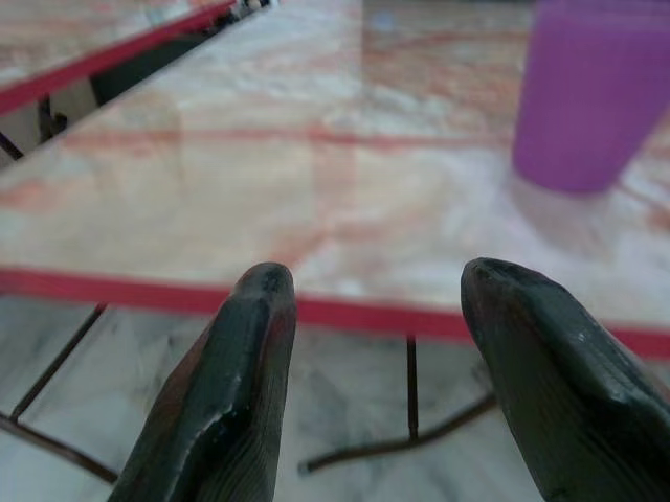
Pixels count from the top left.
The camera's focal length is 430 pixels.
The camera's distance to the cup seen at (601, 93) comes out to 0.172 m.
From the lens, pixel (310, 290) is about 0.148 m away.
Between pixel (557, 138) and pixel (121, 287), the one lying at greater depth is pixel (557, 138).
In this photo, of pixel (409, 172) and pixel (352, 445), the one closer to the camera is pixel (409, 172).
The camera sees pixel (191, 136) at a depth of 0.245 m.
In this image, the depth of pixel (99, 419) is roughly 0.824 m.
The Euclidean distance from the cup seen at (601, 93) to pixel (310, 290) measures 0.144 m.
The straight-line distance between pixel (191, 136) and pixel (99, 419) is 0.801 m.
